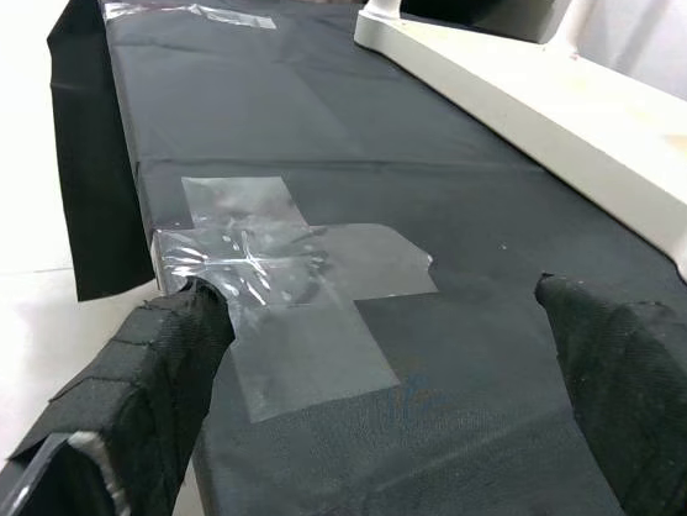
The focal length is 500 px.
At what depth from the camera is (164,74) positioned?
384 mm

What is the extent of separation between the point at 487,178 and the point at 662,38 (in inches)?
27.00

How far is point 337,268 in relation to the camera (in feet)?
0.76

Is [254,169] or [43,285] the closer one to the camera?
[254,169]

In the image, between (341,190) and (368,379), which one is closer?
(368,379)

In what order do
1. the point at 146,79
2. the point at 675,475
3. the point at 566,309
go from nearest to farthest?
1. the point at 675,475
2. the point at 566,309
3. the point at 146,79

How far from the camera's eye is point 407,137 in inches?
15.51

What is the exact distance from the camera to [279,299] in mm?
206

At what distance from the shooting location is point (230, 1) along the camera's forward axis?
636mm

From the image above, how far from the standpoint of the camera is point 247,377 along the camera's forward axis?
0.560 ft

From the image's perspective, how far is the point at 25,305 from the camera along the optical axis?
1.03m

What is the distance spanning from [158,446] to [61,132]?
0.80m

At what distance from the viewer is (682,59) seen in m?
0.79

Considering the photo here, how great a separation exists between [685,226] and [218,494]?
316 mm

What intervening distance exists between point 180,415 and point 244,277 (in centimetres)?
13.6

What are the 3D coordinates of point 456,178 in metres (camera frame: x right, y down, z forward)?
(0.079, -0.056, 0.350)

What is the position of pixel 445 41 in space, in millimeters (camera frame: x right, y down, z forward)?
(122, -259, 595)

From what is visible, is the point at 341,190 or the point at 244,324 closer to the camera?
the point at 244,324

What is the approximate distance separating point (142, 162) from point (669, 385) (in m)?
0.27

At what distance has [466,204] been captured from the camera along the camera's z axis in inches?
12.60

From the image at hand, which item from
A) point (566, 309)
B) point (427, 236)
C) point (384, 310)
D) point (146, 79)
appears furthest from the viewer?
point (146, 79)

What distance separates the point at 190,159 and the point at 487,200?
0.19 metres

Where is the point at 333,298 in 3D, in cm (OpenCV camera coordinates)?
(-0.4, 1.7, 21.5)
